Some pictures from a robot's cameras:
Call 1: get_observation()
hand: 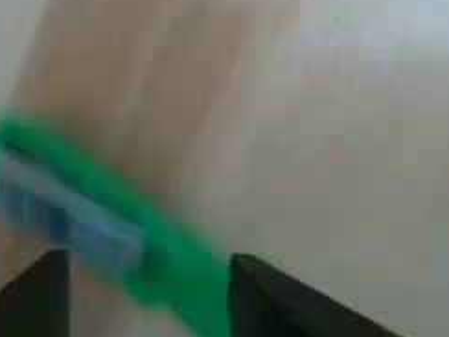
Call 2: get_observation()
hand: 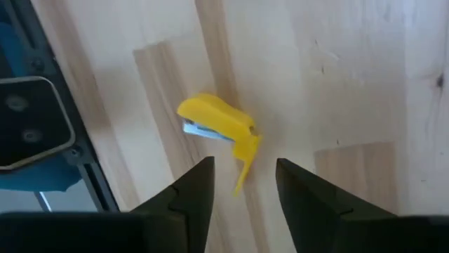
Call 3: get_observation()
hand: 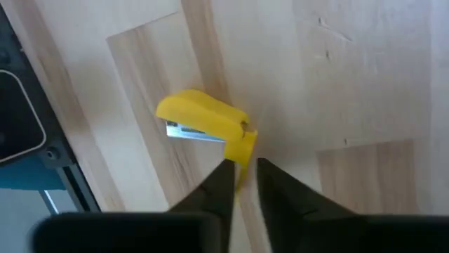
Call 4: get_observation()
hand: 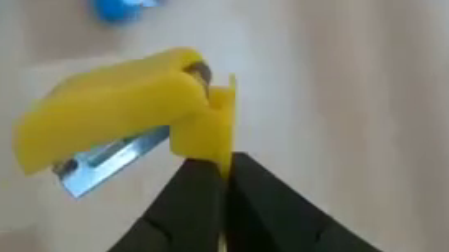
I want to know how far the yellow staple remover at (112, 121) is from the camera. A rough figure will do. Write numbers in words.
Ten centimetres.
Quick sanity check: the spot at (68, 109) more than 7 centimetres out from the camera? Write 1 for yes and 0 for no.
1
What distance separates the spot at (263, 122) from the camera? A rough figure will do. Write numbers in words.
Twenty-seven centimetres.
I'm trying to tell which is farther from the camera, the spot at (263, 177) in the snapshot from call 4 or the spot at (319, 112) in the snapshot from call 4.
The spot at (319, 112) in the snapshot from call 4.
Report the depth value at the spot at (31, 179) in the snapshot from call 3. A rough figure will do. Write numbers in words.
Sixteen centimetres.
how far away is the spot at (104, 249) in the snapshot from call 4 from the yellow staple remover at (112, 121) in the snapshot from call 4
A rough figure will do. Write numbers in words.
Sixteen centimetres.
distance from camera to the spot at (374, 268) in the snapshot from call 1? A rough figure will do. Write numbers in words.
Thirteen centimetres.
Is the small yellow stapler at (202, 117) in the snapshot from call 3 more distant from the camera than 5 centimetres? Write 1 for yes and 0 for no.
1
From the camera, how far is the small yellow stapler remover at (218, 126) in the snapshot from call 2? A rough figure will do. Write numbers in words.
Eleven centimetres.
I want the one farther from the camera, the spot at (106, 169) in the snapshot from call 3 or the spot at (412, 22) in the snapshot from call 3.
The spot at (106, 169) in the snapshot from call 3.
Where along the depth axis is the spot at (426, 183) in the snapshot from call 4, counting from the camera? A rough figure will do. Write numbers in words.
Thirty centimetres.
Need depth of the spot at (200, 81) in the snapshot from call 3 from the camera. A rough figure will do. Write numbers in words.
Eleven centimetres.
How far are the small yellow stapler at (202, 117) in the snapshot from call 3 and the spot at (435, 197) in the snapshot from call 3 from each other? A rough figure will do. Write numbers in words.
Eleven centimetres.
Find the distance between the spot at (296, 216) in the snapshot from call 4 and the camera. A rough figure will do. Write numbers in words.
Eight centimetres.
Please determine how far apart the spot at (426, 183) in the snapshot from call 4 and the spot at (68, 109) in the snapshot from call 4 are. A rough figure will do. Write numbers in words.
Twenty-four centimetres.
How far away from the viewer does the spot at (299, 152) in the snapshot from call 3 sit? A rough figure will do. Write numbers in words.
Eleven centimetres.
